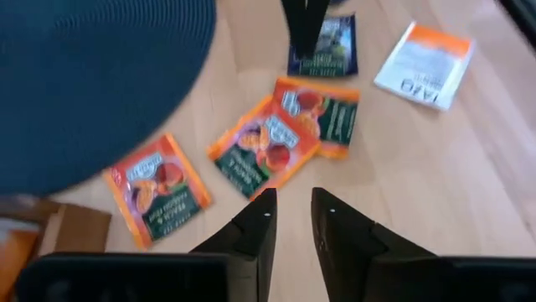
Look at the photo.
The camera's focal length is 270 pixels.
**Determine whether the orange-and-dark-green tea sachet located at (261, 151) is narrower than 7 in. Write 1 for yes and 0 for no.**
1

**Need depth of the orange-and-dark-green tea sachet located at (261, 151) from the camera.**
9.0 in

